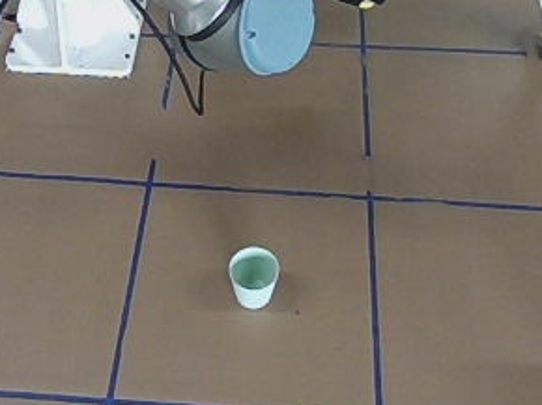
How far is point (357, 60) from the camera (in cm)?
144.8
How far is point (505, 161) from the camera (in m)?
1.289
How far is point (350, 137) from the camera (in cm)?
131.9
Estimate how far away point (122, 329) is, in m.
1.089
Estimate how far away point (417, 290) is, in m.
1.129
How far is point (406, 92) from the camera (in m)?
1.388
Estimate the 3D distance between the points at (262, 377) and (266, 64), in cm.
49.5
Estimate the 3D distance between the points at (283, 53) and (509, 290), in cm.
60.5
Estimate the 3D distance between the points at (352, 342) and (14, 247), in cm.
58.8
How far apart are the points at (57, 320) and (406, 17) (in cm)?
98.4
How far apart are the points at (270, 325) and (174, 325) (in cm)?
15.1
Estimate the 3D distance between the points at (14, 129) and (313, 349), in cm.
71.4
